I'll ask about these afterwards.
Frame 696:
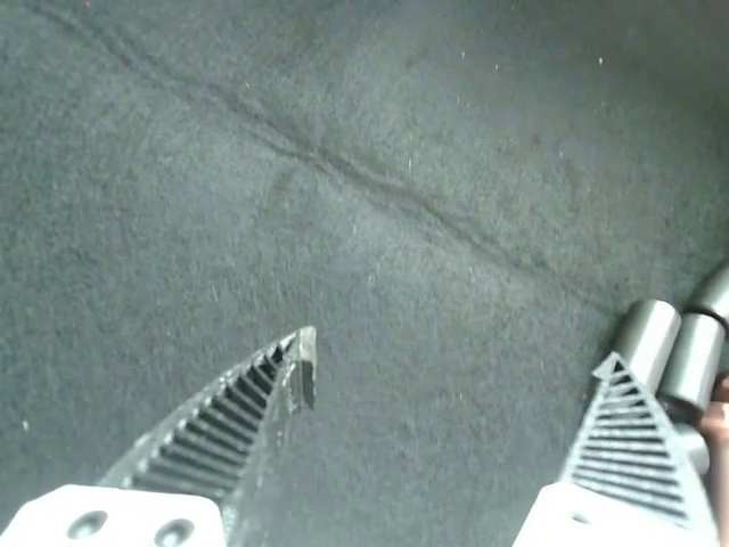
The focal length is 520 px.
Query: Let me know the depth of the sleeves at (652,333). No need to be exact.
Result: About 19 centimeters.
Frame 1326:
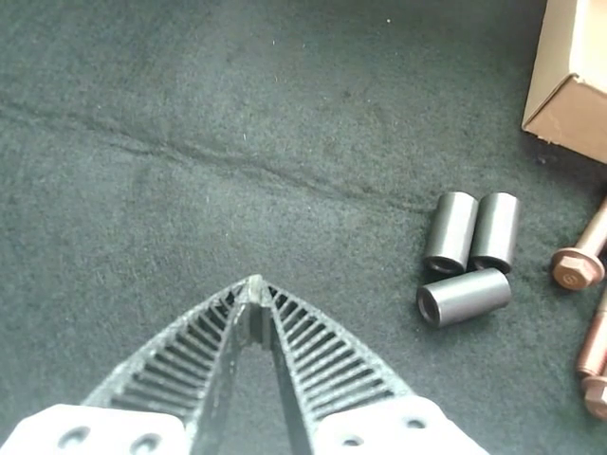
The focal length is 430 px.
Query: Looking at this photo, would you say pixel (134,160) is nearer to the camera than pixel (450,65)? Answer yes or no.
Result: Yes.
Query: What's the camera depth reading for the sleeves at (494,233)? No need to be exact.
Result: About 19 centimeters.
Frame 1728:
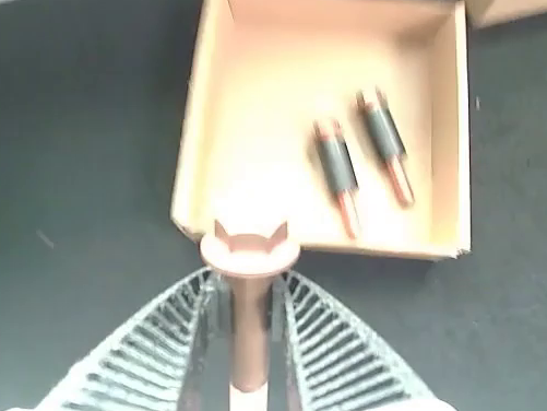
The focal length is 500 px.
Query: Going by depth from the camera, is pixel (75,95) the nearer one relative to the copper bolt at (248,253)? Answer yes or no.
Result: No.
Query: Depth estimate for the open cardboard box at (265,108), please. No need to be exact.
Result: About 32 centimeters.
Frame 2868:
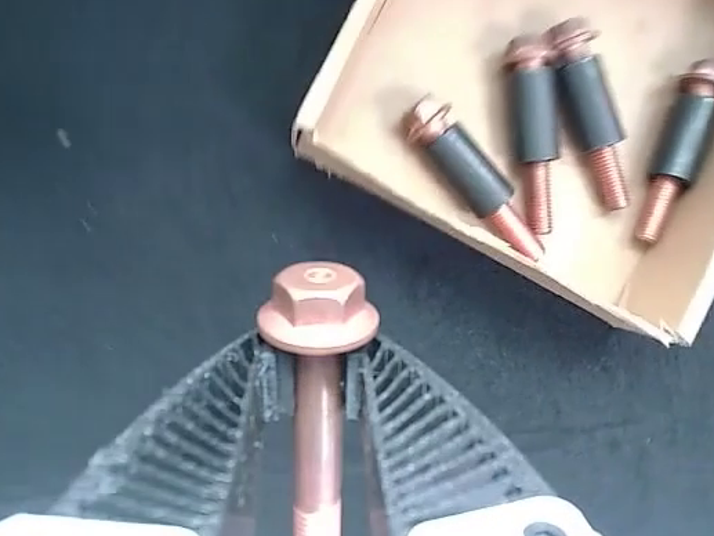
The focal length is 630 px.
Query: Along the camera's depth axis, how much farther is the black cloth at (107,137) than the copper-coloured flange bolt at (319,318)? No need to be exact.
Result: About 11 centimeters.
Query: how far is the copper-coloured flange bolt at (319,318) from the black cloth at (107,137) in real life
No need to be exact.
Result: About 14 centimeters.
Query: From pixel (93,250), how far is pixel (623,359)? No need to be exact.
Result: About 20 centimeters.
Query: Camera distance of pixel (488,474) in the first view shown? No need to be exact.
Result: About 17 centimeters.
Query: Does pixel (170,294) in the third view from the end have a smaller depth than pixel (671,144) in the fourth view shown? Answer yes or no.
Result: Yes.
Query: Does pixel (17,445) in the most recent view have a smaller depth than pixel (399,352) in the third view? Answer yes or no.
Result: Yes.
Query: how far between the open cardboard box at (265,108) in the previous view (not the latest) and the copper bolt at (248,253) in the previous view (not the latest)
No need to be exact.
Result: About 21 centimeters.
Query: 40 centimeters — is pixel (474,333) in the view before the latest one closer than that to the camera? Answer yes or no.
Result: Yes.
